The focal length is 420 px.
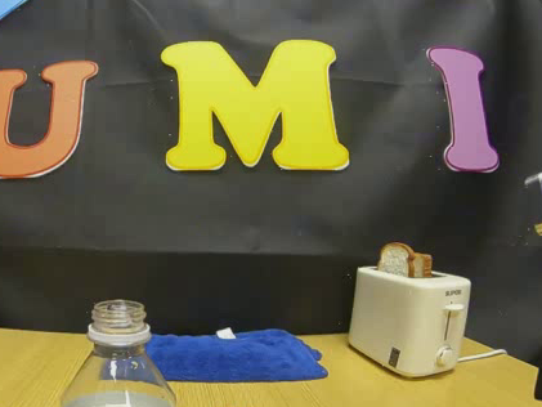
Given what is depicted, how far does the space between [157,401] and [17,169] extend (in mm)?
670

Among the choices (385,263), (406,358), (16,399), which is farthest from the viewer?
(385,263)

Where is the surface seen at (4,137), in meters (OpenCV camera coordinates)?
(-0.495, -0.163, 0.654)

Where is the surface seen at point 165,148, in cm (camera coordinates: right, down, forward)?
(-18.3, -11.2, 70.5)

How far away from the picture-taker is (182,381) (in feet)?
1.631

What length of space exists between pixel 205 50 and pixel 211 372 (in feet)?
2.096

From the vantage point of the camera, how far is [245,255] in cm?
70.1

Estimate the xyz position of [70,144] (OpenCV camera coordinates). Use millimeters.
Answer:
(-360, -132, 680)

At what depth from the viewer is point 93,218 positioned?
66.3 cm

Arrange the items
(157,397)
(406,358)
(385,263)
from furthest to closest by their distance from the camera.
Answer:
1. (385,263)
2. (406,358)
3. (157,397)

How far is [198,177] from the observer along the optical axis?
0.706 metres

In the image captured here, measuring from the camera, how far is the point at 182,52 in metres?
0.733

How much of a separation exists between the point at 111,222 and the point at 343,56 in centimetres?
59.4

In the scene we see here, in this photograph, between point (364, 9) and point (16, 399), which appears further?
point (364, 9)

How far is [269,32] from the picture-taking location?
76.5 cm

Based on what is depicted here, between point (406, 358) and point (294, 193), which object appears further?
point (294, 193)

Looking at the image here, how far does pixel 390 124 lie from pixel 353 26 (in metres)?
0.250

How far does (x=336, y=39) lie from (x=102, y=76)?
0.487 meters

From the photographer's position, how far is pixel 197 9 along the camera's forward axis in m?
0.756

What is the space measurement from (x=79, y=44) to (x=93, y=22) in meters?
0.072

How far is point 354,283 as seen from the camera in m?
0.756

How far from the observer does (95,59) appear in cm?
72.3

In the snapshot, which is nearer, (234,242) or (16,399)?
(16,399)
